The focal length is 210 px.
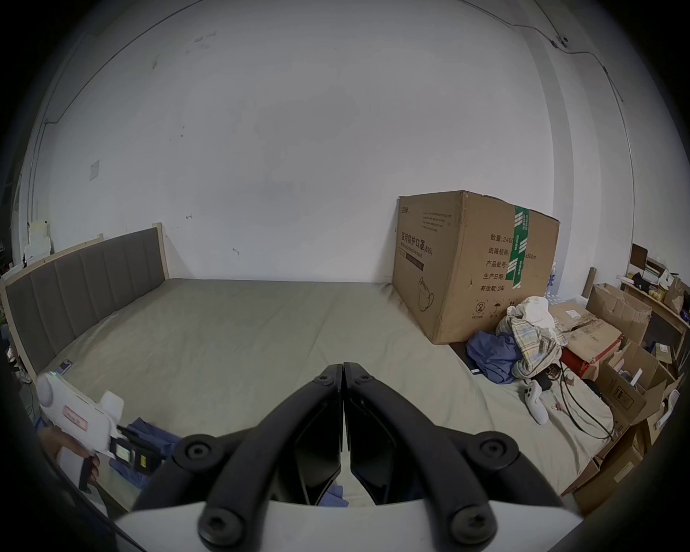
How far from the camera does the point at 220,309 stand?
0.789 metres

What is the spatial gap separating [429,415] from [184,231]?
1.502m

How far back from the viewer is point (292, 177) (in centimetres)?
100.9

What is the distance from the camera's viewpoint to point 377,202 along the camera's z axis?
107.8 cm

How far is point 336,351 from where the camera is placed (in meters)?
0.600

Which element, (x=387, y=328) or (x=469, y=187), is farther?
(x=469, y=187)

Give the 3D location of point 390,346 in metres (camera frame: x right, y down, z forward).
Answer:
(0.145, 0.225, 0.631)

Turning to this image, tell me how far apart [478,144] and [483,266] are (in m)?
0.981

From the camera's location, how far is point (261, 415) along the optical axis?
1.189ft

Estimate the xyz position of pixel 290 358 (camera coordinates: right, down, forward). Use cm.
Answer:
(-15.7, 23.6, 55.4)

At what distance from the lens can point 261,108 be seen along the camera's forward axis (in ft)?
2.804

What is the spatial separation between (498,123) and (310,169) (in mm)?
1312

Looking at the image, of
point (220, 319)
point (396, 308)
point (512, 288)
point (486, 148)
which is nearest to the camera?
point (512, 288)

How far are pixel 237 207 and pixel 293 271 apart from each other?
0.499 m

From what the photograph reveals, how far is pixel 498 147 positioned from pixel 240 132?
161.3cm

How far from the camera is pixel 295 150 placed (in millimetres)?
960

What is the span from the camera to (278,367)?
0.513 metres

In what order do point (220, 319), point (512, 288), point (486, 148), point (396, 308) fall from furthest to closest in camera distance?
point (486, 148) > point (396, 308) > point (220, 319) > point (512, 288)

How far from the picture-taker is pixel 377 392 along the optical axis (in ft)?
0.247

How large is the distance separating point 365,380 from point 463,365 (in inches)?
23.89

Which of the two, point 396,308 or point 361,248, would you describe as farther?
point 361,248

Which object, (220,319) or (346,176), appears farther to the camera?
(346,176)

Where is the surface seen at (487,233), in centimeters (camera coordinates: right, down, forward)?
(42.9, -12.6, 52.1)
